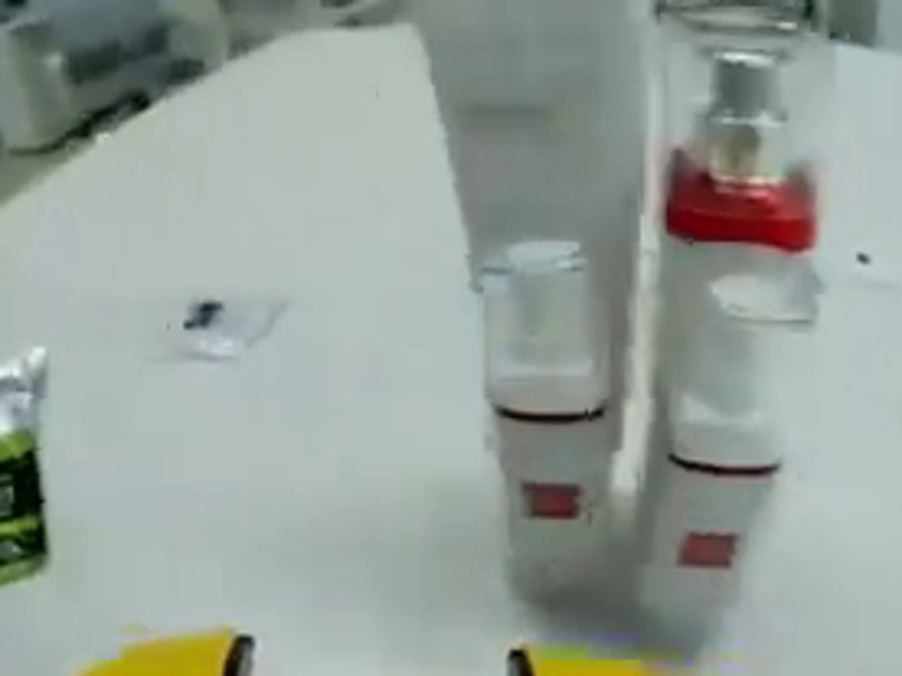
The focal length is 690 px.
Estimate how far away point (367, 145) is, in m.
0.541
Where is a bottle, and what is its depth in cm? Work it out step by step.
Pixel: (547, 351)
Edges: (493, 422), (617, 413)
Size in the image = sqrt((617 - 493)^2 + (422 - 413)^2) = 124 px
Actual size ≈ 3.0 cm
Depth = focal length * actual size / size in the image = 690 * 3.0 / 124 = 16.7 cm
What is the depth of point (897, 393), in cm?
23.7
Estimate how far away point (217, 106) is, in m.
0.718
